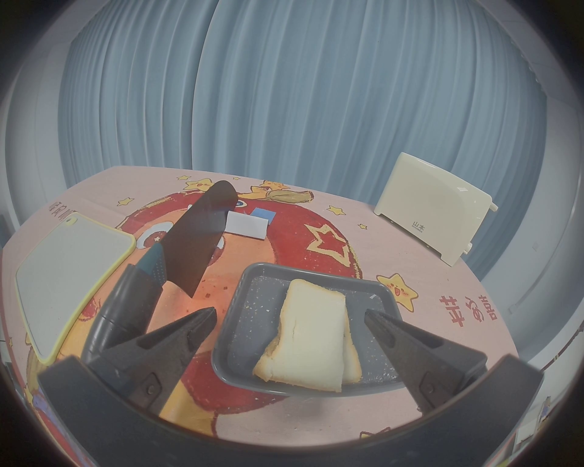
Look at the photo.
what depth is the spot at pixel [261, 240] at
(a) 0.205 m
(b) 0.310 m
a
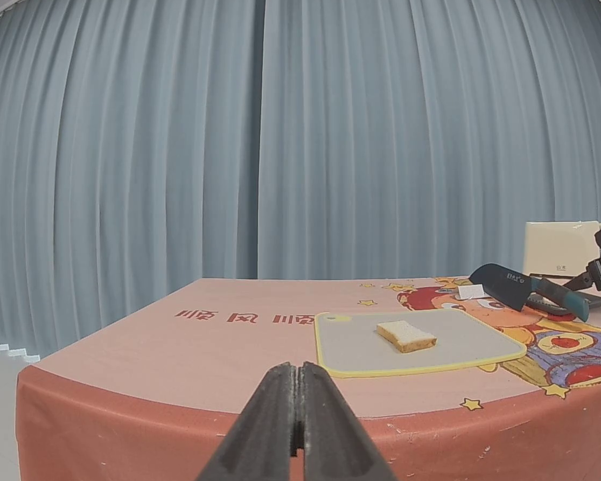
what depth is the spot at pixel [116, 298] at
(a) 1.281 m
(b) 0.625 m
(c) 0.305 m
a
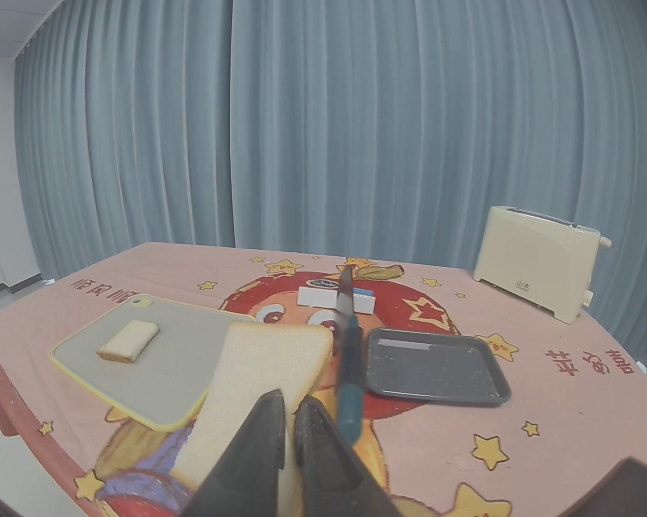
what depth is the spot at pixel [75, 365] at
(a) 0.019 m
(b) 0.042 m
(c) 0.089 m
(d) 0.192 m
d
